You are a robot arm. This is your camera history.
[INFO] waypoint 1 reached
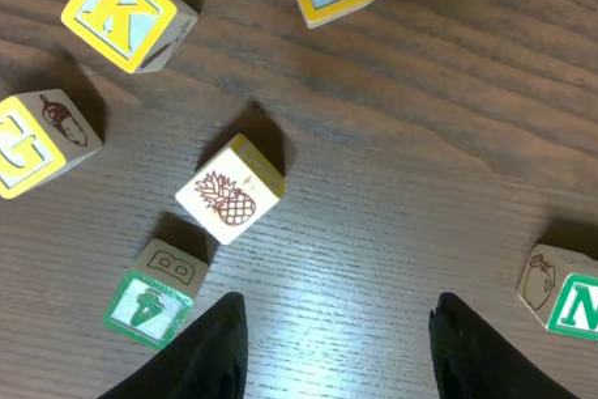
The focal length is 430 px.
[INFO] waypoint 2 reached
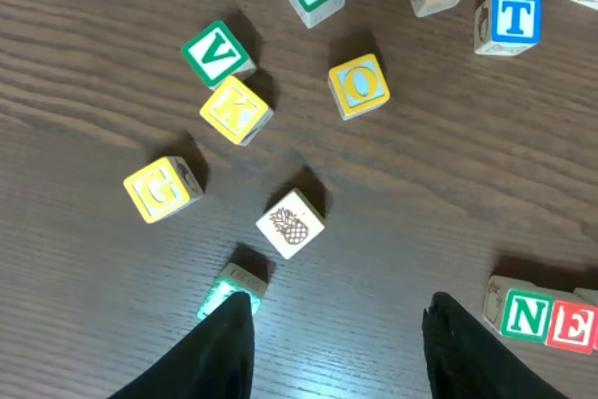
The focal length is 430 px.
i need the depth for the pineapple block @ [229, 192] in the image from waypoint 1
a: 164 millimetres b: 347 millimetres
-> a
